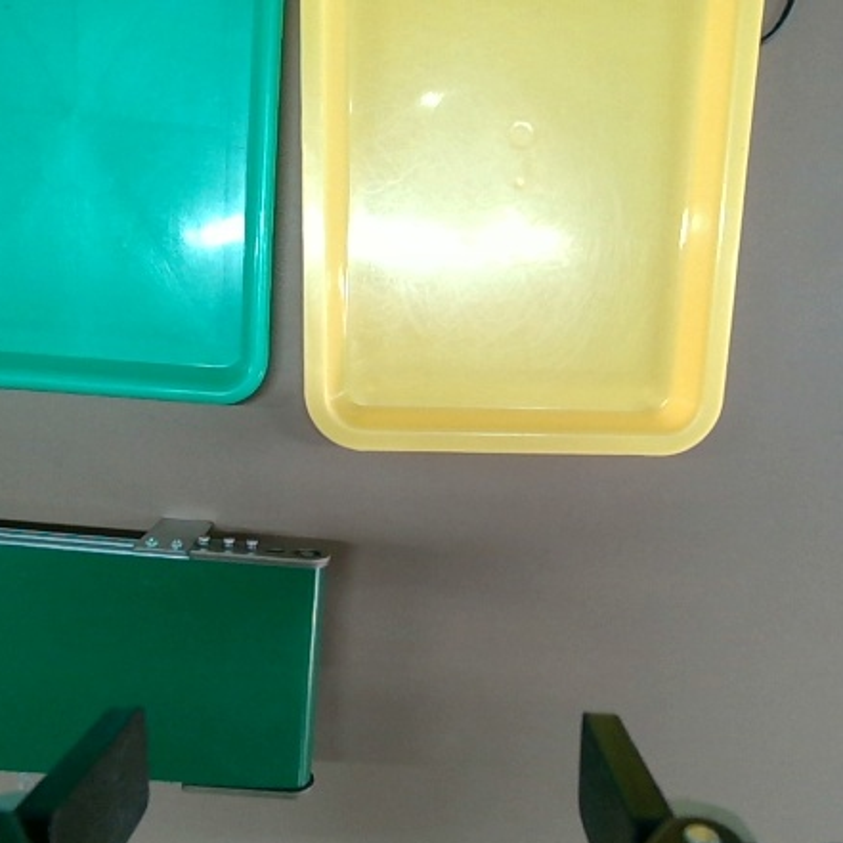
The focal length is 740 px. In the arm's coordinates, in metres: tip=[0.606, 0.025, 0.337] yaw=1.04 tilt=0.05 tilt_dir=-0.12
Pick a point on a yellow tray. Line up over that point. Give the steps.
Yellow tray: at (526, 163)
Going straight down, the gripper lands at: (387, 467)
Gap right in the image ~ 0.091 m
Gap up in the image ~ 0.194 m
Image right, in the arm's axes = (cos(yaw), sin(yaw)) = (cos(1.04), sin(1.04)) = (0.506, 0.862)
Image up, in the arm's axes = (-sin(yaw), cos(yaw)) = (-0.862, 0.506)
Move = gap right * image right + gap up * image up = 0.091 * (0.506, 0.862) + 0.194 * (-0.862, 0.506) = (-0.121, 0.177) m
New position = tip + move = (0.606, 0.025) + (-0.121, 0.177) = (0.485, 0.202) m
Length of the move = sqrt((-0.121)**2 + 0.177**2) = 0.214 m
Lined up to begin with (within 0.02 m)? 0.214 >= 0.02, so no
